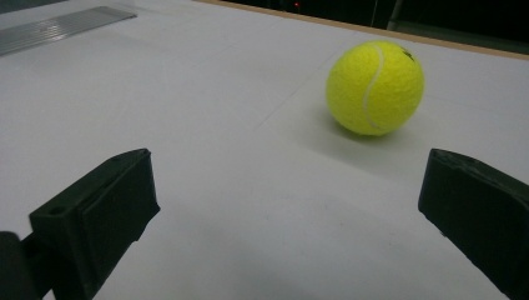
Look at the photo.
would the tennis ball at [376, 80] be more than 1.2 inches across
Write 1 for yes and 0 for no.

1

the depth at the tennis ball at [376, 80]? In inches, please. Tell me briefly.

Maybe 6.6 inches.

